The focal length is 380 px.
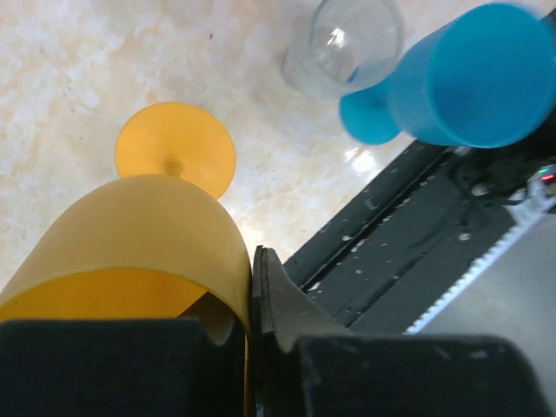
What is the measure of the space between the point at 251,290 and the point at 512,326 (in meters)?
0.469

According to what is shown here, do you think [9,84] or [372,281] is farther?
[372,281]

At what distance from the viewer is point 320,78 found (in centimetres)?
27.2

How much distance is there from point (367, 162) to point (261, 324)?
0.338 metres

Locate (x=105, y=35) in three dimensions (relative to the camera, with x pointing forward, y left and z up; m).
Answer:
(0.328, 0.156, 0.157)

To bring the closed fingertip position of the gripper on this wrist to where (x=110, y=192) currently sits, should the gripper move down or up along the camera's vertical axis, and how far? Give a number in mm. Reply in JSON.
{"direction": "up", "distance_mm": 24}

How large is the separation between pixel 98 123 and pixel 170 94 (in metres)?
0.072

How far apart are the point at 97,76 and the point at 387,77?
0.825 feet

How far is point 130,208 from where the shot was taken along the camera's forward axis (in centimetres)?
10.4

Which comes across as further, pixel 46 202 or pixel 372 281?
pixel 372 281

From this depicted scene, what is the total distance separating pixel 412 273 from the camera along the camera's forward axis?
1.375ft

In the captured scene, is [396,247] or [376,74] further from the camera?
[396,247]

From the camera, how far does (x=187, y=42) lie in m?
0.343

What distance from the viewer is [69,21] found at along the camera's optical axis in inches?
12.63

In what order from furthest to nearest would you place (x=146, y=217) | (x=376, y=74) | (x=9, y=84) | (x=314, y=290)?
(x=314, y=290) > (x=9, y=84) > (x=376, y=74) > (x=146, y=217)

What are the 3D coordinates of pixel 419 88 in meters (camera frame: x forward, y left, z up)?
(0.226, -0.083, 0.071)

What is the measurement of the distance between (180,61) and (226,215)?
26.4 cm

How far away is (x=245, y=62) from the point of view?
1.167ft

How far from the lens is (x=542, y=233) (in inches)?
17.49

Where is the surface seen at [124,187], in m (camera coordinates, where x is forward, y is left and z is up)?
(0.116, 0.049, 0.007)

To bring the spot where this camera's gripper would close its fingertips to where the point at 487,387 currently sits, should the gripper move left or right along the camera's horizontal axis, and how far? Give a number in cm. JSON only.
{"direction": "right", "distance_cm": 2.6}

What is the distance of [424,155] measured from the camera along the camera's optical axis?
0.419 meters

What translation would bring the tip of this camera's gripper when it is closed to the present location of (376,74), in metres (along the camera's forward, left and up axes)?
(0.115, -0.077, 0.112)

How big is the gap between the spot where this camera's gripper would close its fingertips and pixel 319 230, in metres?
0.259

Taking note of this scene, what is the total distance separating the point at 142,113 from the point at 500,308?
17.62 inches

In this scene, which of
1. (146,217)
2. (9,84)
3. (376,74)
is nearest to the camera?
(146,217)

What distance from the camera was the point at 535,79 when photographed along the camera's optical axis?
23.6 cm
